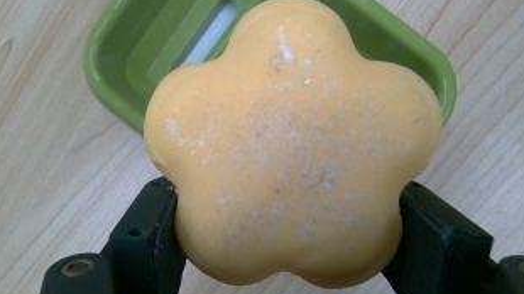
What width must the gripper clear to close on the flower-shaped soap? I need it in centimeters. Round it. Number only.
6

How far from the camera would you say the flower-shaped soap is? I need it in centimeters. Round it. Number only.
8

